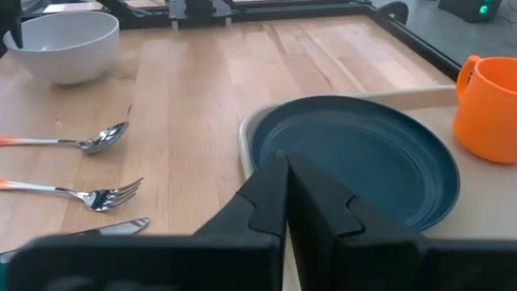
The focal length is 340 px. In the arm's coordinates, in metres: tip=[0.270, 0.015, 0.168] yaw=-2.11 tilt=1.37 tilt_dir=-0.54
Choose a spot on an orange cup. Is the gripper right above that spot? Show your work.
Orange cup: pixel (515, 108)
Going straight down, the gripper lands: below the picture
Offset right in the picture ≈ 0.246 m
Offset up in the picture ≈ 0.197 m
Picture right, in the arm's axes = (cos(yaw), sin(yaw)) = (cos(-2.11), sin(-2.11)) = (-0.513, -0.858)
Picture up, in the arm's axes = (-sin(yaw), cos(yaw)) = (0.858, -0.513)
Move = offset right * picture right + offset up * picture up = 0.246 * (-0.513, -0.858) + 0.197 * (0.858, -0.513) = (0.043, -0.312) m
New position = tip + move = (0.270, 0.015) + (0.043, -0.312) = (0.313, -0.297) m
Length of the move = sqrt(0.043^2 + (-0.312)^2) = 0.315 m
Lined up (within 0.02 m)? 0.315 >= 0.02, so no
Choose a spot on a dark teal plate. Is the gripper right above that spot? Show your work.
Dark teal plate: pixel (362, 160)
Going straight down, the gripper lands: below the picture
Offset right in the picture ≈ 0.105 m
Offset up in the picture ≈ 0.191 m
Picture right, in the arm's axes = (cos(yaw), sin(yaw)) = (cos(-2.11), sin(-2.11)) = (-0.513, -0.858)
Picture up, in the arm's axes = (-sin(yaw), cos(yaw)) = (0.858, -0.513)
Move = offset right * picture right + offset up * picture up = 0.105 * (-0.513, -0.858) + 0.191 * (0.858, -0.513) = (0.110, -0.188) m
New position = tip + move = (0.270, 0.015) + (0.110, -0.188) = (0.380, -0.173) m
Length of the move = sqrt(0.110^2 + (-0.188)^2) = 0.218 m
Lined up (within 0.02 m)? 0.218 >= 0.02, so no
